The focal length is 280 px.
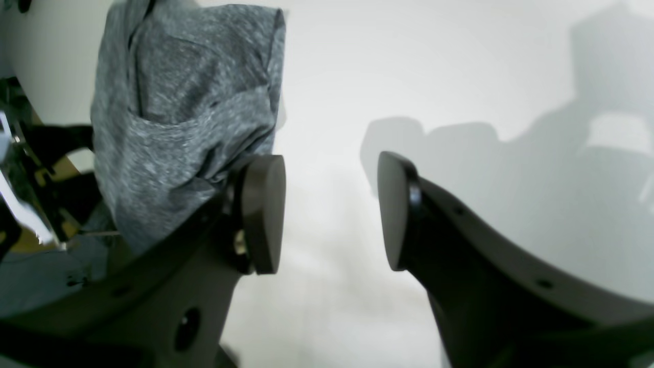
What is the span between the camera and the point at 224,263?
0.08 meters

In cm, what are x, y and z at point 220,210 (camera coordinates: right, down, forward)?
(-3.1, 0.7, 8.1)

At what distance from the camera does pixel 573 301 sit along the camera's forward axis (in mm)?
47

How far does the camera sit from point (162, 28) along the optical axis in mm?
231

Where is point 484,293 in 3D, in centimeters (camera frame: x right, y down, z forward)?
(3.4, 2.3, 6.0)

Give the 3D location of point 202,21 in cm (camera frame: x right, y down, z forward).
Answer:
(-9.4, -12.2, 20.9)

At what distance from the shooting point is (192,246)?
0.07 m

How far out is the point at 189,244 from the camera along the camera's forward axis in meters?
0.07

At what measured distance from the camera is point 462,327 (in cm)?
6.8

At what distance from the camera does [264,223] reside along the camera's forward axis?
8.4 centimetres

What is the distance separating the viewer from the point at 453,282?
0.231 ft

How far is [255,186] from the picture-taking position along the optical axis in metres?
0.08
